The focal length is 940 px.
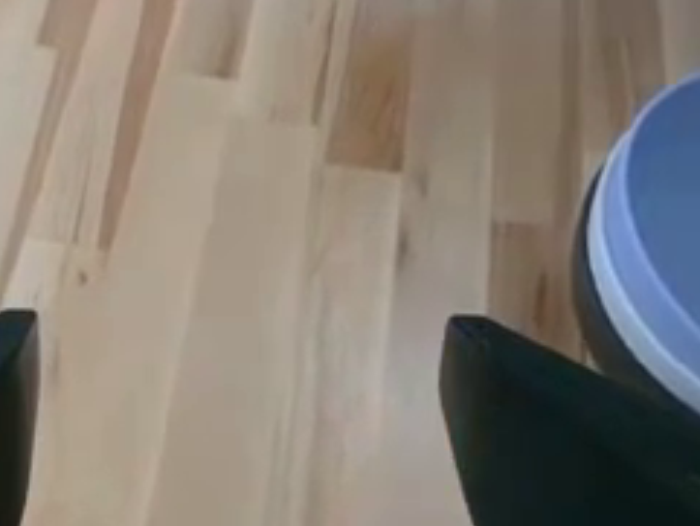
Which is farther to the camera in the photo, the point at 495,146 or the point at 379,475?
the point at 495,146

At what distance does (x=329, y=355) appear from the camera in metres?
0.440

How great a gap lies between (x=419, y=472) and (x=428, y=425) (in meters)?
0.021

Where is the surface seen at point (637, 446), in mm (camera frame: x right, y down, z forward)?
(21, 14, 78)

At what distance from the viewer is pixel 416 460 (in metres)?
0.424

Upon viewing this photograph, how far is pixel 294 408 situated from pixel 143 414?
0.067 meters

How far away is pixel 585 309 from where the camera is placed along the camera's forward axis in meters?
0.406

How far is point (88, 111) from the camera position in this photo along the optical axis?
0.485 m

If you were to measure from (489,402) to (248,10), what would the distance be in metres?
0.465

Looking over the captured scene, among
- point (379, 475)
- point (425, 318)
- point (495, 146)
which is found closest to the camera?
point (379, 475)

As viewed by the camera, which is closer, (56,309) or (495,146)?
(56,309)

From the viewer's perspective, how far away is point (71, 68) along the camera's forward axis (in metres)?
0.496

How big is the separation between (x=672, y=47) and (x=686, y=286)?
6.79 inches

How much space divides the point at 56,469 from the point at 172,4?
0.270 metres

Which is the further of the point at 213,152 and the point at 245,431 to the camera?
the point at 213,152

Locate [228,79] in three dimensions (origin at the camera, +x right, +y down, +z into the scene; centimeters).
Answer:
(-6.7, -10.0, 50.5)

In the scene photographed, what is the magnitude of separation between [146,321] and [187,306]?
2.0 centimetres

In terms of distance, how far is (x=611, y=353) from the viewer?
0.386m

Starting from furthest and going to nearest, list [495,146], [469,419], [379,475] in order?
[495,146]
[379,475]
[469,419]

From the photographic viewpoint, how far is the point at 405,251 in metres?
0.469

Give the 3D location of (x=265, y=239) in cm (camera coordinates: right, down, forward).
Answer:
(-4.3, -1.2, 46.3)

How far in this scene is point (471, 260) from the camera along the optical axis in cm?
47.2

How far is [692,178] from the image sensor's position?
1.397ft
